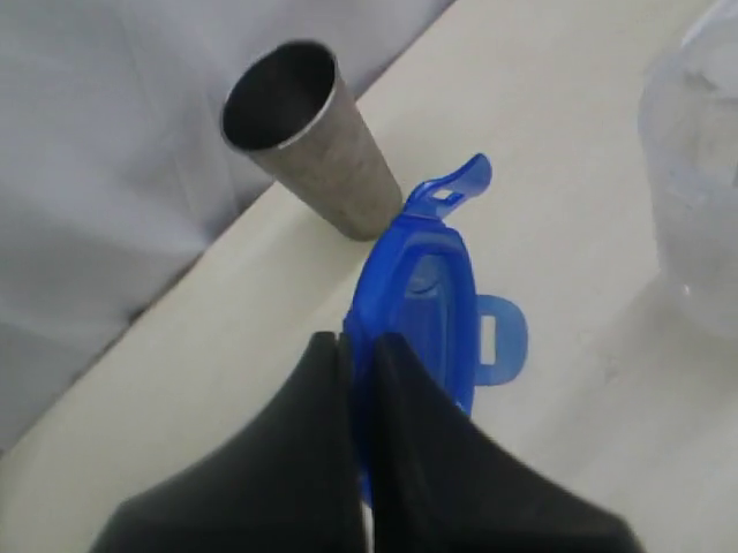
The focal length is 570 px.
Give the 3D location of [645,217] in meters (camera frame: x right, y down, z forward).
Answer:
(0.181, -0.022, 0.372)

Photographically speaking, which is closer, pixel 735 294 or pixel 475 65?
pixel 735 294

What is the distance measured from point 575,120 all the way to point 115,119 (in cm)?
34.6

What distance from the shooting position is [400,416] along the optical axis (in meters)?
0.083

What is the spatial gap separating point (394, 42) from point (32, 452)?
0.514 metres

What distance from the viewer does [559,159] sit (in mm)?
420

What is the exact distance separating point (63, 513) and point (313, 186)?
1.179 ft

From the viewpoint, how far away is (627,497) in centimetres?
30.8

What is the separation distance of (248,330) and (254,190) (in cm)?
13.9

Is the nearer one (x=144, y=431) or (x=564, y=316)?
(x=564, y=316)

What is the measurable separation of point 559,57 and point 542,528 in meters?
0.464

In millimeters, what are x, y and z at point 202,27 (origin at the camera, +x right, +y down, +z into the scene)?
(-123, -168, 430)

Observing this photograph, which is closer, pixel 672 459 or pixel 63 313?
pixel 672 459

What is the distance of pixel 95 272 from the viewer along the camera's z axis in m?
0.491

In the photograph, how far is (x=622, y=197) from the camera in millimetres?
385

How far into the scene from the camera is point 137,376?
0.520 meters

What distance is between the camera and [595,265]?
14.66 inches

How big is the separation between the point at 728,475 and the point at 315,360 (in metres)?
0.286

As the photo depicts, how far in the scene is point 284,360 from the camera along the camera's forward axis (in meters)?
0.453

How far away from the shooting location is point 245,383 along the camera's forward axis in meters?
0.461

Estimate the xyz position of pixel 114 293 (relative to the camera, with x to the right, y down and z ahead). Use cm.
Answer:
(-22.7, 3.8, 51.5)
